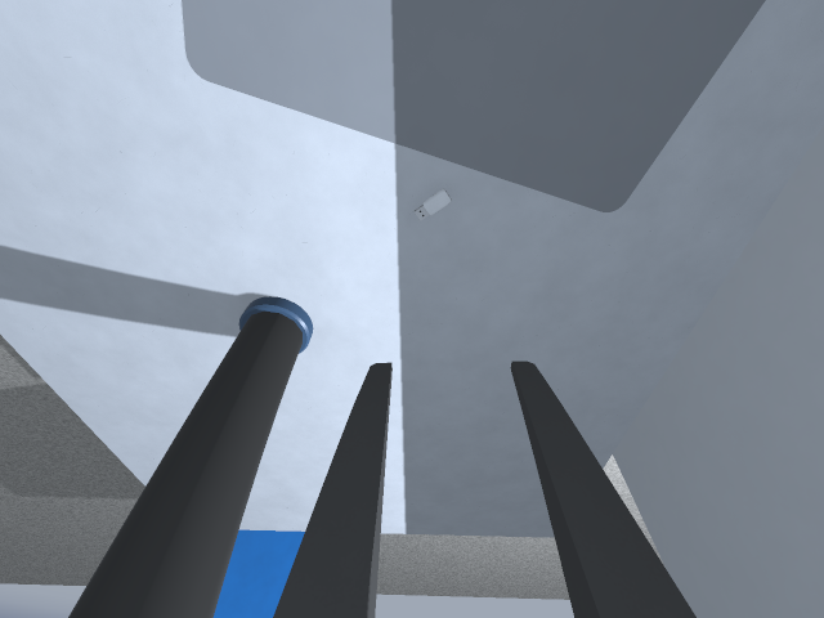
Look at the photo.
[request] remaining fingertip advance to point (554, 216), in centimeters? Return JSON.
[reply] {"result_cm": 26.5}
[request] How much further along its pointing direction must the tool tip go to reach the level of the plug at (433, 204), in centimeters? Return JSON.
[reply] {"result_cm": 25.8}
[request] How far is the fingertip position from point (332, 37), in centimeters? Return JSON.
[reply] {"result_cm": 29.4}
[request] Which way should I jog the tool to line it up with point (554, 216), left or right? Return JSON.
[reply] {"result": "right"}
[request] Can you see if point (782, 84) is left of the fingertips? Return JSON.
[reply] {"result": false}
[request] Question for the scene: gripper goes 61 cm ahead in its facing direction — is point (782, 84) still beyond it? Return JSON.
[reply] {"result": false}
